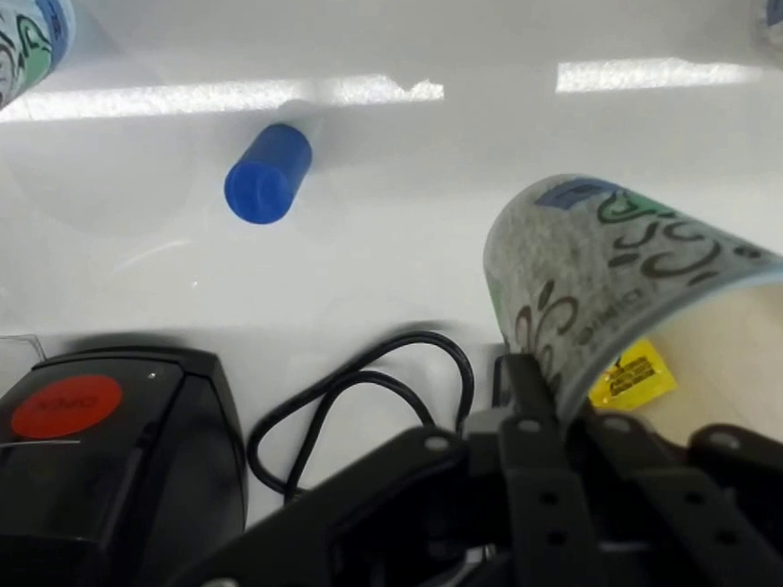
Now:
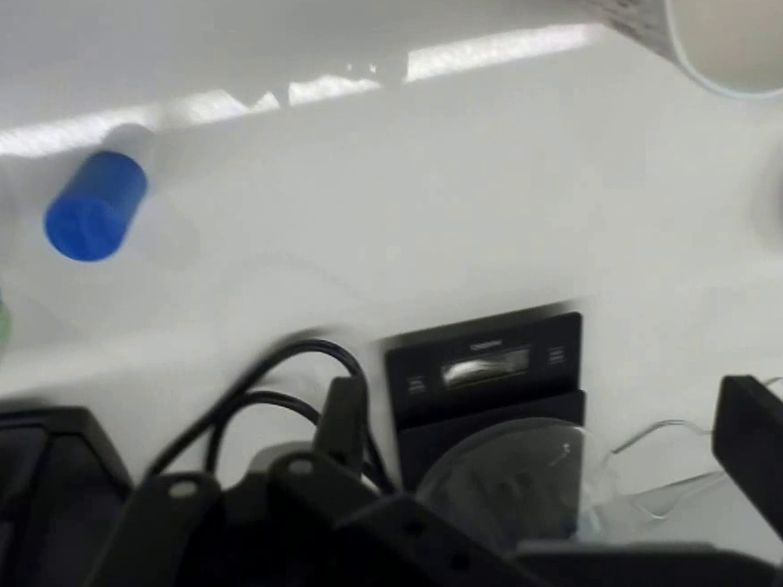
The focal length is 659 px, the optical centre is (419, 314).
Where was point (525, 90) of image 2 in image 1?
[687, 126]
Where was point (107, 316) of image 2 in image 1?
[251, 275]
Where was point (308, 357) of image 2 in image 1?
[422, 348]
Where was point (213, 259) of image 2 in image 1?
[355, 240]
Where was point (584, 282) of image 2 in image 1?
hidden
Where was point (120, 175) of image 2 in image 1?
[292, 148]
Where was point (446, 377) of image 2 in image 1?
hidden
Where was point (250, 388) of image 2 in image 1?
[363, 367]
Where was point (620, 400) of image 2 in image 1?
hidden
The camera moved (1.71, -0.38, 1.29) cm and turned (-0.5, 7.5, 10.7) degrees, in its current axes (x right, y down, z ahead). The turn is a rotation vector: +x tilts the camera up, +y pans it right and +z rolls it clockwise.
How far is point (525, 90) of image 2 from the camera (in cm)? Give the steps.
Same point in image 1: (687, 126)
Lens distortion: small
Without the rotation = (687, 126) rotated by (0.5, -7.5, -10.7) degrees = (554, 90)
Shift in x = 554 - 525 = 29 px
Pixels from centre = 554 - 419 = 135 px
Depth = (focal length × move right - pixels from centre × move ahead) / shift = (659 × 1.71 - 135 × 1.29) / 29 = (1126.89 - 174.15) / 29 = 952.74 / 29 = 32.9 cm
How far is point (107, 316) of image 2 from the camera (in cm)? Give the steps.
Same point in image 1: (251, 275)
Lens distortion: small
Without the rotation = (251, 275) rotated by (0.5, -7.5, -10.7) degrees = (151, 309)
Shift in x = 151 - 107 = 44 px
Pixels from centre = 151 - 419 = -268 px
Depth = (focal length × move right - pixels from centre × move ahead) / shift = (659 × 1.71 - (-268) × 1.29) / 44 = (1126.89 - (-345.72)) / 44 = 1472.61 / 44 = 33.5 cm
